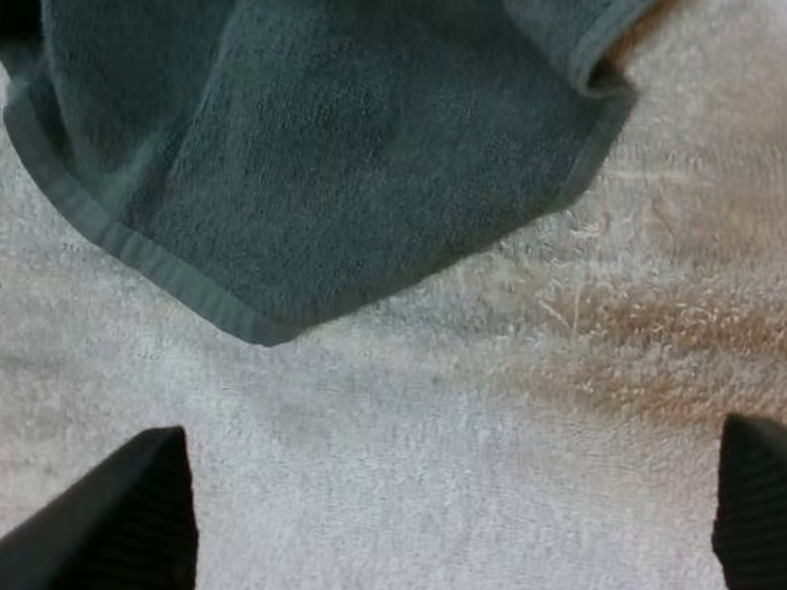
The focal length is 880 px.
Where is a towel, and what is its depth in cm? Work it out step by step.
Position in the image: (293, 106)
Endpoints: (6, 121), (624, 121)
Span in pixels = 624 - 6 = 618 px
Real span ≈ 25.5 cm
Depth = focal length · real span / span in pixels = 880 · 25.5 / 618 = 36.3 cm
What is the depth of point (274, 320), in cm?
34.5
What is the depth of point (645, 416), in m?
0.307
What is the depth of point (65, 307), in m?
0.371
